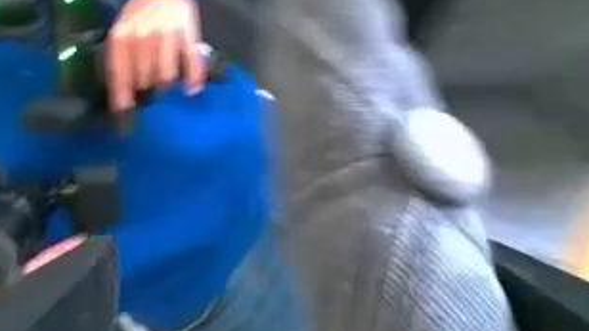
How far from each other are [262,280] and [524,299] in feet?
2.511

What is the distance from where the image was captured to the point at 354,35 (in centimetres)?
10.5

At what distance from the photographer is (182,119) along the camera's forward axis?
76.7cm

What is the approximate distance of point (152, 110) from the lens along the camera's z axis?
748mm

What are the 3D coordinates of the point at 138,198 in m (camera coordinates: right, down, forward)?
(-0.192, 0.039, 0.738)

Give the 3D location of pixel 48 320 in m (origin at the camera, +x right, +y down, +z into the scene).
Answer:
(-0.029, 0.018, 0.071)

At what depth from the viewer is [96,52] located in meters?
0.543

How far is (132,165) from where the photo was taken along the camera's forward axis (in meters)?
0.730

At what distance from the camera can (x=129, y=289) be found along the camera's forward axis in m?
0.759

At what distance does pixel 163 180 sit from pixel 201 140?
7.0 centimetres

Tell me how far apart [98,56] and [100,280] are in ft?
1.611

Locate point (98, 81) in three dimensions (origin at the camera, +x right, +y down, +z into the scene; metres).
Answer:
(-0.180, -0.077, 0.546)

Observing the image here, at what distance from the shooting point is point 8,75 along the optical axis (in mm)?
636

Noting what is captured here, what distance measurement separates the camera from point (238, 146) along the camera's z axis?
0.799 metres

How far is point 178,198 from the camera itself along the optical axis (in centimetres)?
76.0
